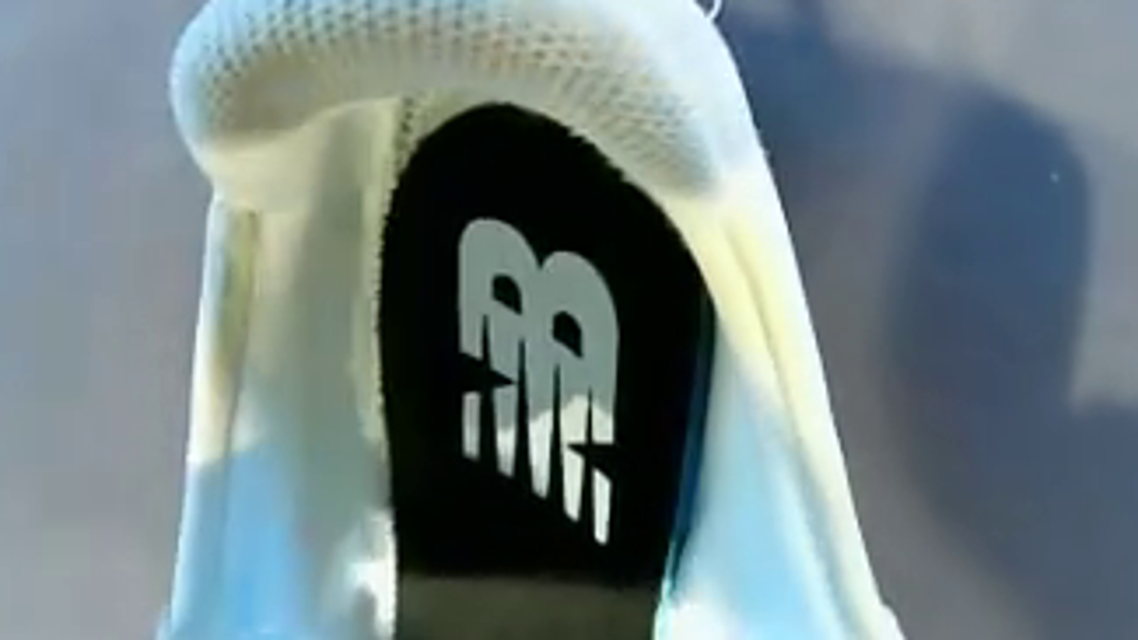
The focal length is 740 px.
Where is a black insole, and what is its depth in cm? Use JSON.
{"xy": [544, 306], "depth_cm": 12.3}
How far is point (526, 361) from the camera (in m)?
0.13
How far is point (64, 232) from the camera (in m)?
0.17
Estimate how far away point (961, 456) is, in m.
0.17
